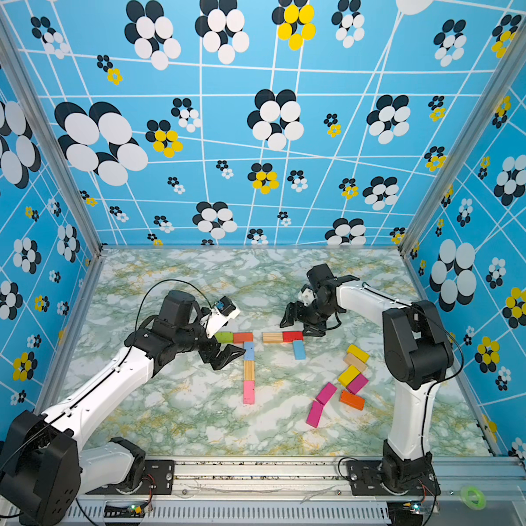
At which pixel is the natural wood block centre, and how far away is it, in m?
(269, 337), 0.981 m
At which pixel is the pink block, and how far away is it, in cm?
(248, 387), 88.5 cm
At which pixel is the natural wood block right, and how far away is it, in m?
(357, 363), 0.919 m
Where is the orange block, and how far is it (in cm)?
(359, 403), 86.3 cm
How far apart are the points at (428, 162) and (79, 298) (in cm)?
123.3
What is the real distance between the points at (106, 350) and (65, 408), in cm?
54.0
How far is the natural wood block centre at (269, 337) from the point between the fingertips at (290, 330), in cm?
6.9
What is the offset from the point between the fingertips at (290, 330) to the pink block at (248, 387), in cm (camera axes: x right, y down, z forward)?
-13.4, 13.9, -9.8
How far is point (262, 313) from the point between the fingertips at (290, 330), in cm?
11.0
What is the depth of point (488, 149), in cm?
86.9
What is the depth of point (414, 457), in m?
0.635
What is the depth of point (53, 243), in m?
1.000
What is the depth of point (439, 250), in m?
1.070
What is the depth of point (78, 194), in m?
1.078
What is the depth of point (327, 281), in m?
0.777
